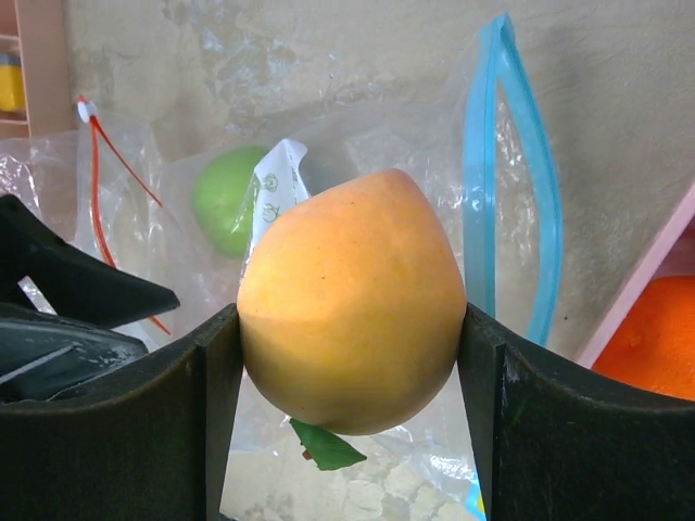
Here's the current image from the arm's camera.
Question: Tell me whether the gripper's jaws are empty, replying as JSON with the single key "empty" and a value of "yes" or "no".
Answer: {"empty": "no"}

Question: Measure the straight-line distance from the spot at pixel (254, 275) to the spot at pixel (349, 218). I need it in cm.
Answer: 3.3

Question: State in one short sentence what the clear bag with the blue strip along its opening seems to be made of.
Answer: The bag seems to be made of clear plastic.

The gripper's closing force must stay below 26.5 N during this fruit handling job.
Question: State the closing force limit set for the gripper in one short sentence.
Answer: The gripper's closing force must stay below 26.5 N.

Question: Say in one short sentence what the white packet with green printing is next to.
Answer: The white packet is next to the round green object.

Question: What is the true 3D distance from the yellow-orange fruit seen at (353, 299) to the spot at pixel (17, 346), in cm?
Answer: 19.1

